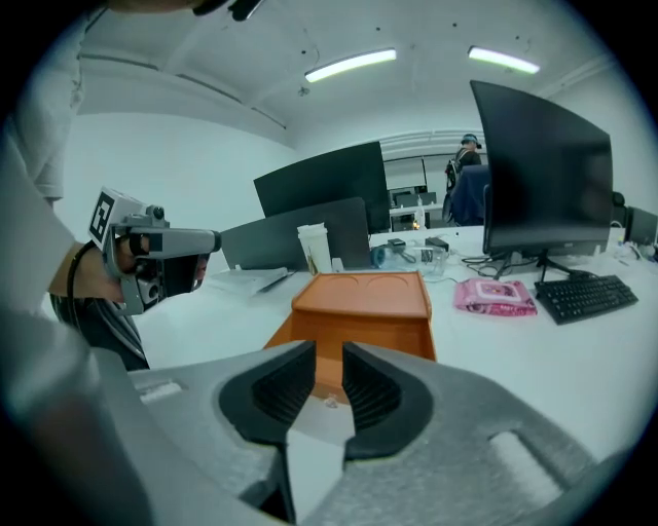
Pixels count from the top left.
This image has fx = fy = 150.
The spot at (321, 138) is farther from the camera than the spot at (246, 149) by 36.4 inches.
The spot at (340, 156) is farther from the camera than the box near (365, 292) by 10.4 inches.
The spot at (291, 216) is farther from the camera than the spot at (458, 326) by 13.1 inches.
Between the spot at (320, 236) and the spot at (308, 348), the more distant from the lens is the spot at (320, 236).
